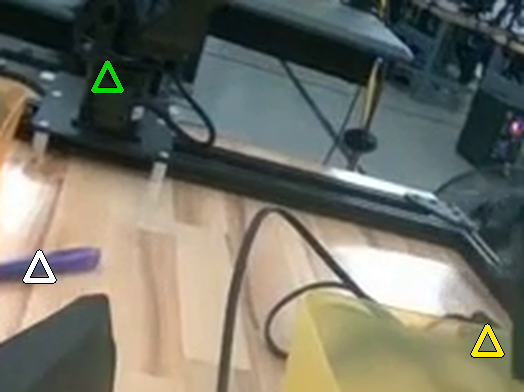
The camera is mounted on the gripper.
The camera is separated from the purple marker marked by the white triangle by 20.3 inches.
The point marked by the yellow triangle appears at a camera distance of 19.1 inches.
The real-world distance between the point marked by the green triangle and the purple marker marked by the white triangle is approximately 10.5 inches.
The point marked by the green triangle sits 28.9 inches from the camera.
